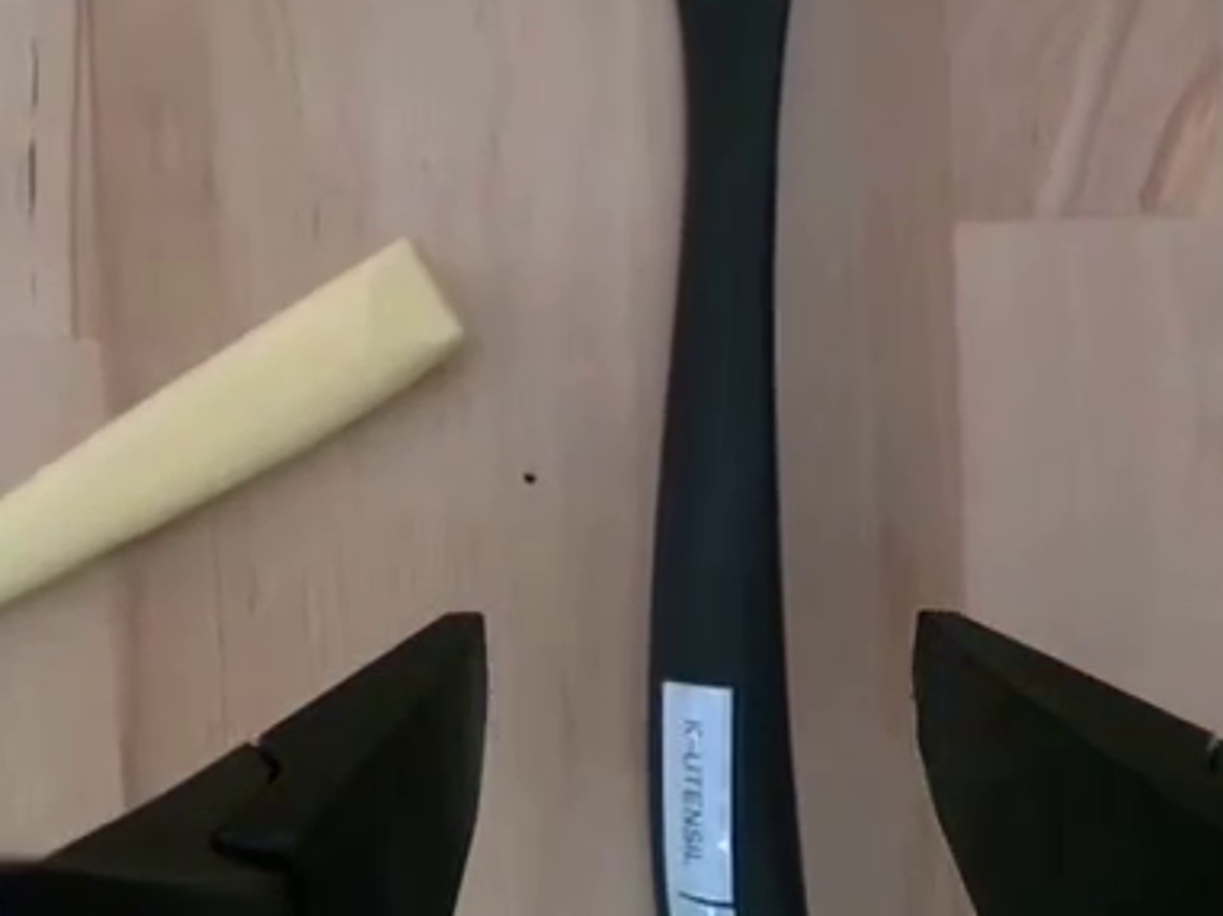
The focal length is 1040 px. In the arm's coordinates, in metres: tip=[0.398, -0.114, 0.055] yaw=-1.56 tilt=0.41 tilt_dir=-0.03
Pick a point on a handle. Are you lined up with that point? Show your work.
Handle: at (734, 449)
Where the gripper would land: (678, 637)
Error right in the picture: about 0.008 m
Error up in the picture: about 0.027 m
Picture right, in the arm's axes = (cos(yaw), sin(yaw)) = (cos(-1.56), sin(-1.56)) = (0.011, -1.000)
Picture up, in the arm's axes = (-sin(yaw), cos(yaw)) = (1.000, 0.011)
Move = error right * picture right + error up * picture up = 0.008 * (0.011, -1.000) + 0.027 * (1.000, 0.011) = (0.027, -0.008) m
New position = tip + move = (0.398, -0.114) + (0.027, -0.008) = (0.425, -0.122) m
Length of the move = sqrt(0.027^2 + (-0.008)^2) = 0.028 m
Lined up (within 0.02 m)? 0.028 >= 0.02, so no
